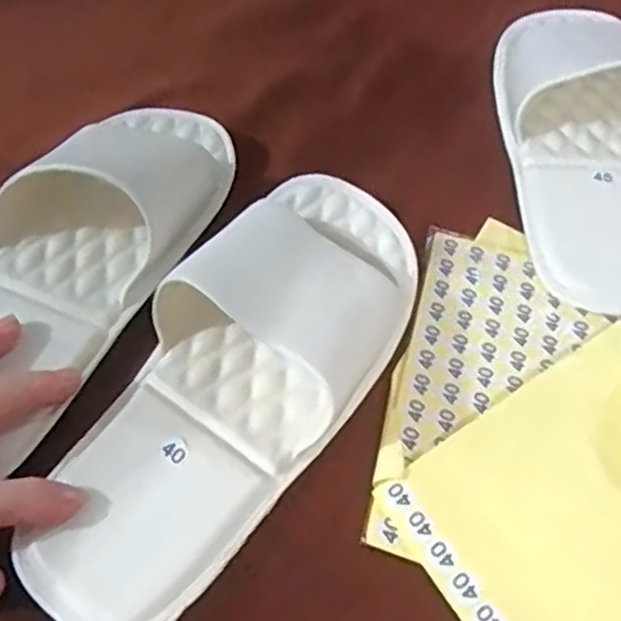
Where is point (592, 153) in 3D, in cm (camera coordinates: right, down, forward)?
(15.9, -9.0, 40.9)

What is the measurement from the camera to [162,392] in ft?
1.039

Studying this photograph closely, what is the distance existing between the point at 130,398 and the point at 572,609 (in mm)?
201

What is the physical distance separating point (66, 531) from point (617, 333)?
27.2cm

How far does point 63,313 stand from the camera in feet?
1.066

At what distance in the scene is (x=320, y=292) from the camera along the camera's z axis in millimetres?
319

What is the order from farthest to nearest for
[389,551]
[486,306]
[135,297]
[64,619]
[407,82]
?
1. [407,82]
2. [486,306]
3. [135,297]
4. [389,551]
5. [64,619]

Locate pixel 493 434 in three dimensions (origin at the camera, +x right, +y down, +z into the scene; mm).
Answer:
(81, 54, 327)

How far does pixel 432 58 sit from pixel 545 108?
0.298 ft

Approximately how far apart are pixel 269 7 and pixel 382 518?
36.5 centimetres

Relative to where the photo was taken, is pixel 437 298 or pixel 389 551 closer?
pixel 389 551

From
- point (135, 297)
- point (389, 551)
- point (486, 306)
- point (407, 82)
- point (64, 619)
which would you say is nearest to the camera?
point (64, 619)

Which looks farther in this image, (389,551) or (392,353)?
(392,353)

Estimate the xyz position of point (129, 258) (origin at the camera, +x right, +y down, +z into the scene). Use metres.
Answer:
(-0.092, -0.026, 0.347)

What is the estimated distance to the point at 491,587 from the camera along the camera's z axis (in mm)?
299

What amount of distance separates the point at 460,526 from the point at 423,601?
0.111 ft

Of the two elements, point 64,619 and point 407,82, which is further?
point 407,82

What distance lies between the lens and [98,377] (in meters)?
0.319

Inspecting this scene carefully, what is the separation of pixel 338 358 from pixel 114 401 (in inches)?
4.10

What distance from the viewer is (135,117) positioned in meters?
0.393

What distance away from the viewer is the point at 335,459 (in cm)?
31.7

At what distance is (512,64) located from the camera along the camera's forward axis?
444 millimetres

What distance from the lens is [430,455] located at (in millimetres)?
321
